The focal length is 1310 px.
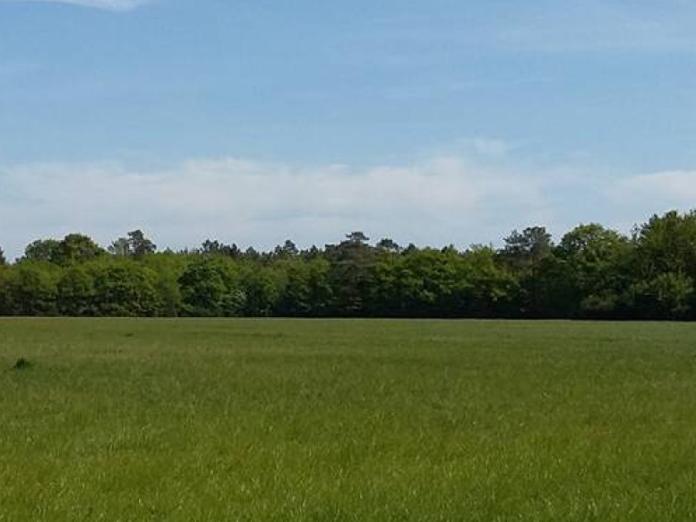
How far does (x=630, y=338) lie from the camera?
2457 inches

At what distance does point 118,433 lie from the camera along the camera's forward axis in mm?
18854

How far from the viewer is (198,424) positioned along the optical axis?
20.3m

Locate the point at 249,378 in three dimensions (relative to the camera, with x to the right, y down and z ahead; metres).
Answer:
(-2.34, 2.79, 31.18)

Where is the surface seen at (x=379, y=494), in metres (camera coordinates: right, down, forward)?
(0.33, 2.51, 14.17)

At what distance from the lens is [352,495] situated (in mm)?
14094

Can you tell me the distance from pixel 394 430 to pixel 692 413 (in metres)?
6.52

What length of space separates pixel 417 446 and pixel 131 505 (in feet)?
19.5

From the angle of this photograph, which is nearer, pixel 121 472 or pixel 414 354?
pixel 121 472

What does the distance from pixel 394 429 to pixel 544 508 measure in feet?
22.9

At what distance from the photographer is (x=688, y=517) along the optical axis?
517 inches

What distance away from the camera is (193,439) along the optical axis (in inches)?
727

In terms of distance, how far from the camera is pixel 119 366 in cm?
3441

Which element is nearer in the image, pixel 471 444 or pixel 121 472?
pixel 121 472

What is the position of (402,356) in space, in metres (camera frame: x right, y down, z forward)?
(1.72, 3.04, 42.02)

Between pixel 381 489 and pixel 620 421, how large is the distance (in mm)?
8768

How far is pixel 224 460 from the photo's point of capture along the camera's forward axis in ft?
53.8

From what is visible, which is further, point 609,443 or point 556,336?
point 556,336

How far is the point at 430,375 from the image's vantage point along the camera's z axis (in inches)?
1296

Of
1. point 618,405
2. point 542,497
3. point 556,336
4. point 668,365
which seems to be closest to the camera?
point 542,497

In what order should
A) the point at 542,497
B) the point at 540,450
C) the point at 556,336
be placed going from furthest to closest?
the point at 556,336 → the point at 540,450 → the point at 542,497

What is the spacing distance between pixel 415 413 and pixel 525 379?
9516 millimetres

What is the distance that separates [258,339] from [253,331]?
13599mm
